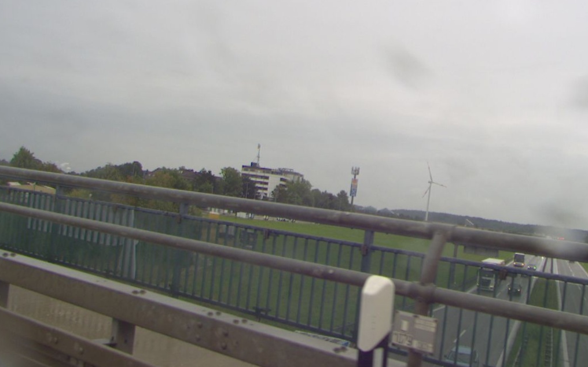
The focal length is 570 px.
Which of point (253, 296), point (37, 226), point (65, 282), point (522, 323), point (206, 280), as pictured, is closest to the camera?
point (522, 323)

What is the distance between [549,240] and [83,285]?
653 cm

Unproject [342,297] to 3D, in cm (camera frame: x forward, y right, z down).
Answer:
(521, 46, 101)

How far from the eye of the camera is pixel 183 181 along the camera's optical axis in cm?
6859

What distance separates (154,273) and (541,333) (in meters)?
4.42

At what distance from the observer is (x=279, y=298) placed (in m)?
5.67

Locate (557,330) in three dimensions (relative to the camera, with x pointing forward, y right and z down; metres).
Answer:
(4.15, 2.01, 1.08)

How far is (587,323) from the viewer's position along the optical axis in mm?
3993

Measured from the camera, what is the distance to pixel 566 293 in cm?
413

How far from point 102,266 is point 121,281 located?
0.38 metres

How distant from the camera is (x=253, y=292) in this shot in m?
5.94

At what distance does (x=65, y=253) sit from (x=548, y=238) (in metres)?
7.11

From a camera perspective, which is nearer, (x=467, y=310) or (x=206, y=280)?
(x=467, y=310)

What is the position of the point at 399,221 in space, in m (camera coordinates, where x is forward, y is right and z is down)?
(2.42, 0.46, 0.16)

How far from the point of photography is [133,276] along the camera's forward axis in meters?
7.13

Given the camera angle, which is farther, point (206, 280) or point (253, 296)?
point (206, 280)

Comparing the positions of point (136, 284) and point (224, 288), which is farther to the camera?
point (136, 284)

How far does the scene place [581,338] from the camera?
4011mm

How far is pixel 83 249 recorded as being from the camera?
775cm

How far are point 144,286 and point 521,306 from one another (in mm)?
4450

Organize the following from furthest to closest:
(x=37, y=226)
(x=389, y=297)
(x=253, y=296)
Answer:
(x=37, y=226), (x=253, y=296), (x=389, y=297)

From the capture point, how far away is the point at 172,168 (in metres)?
68.7

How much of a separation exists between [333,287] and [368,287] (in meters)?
0.37
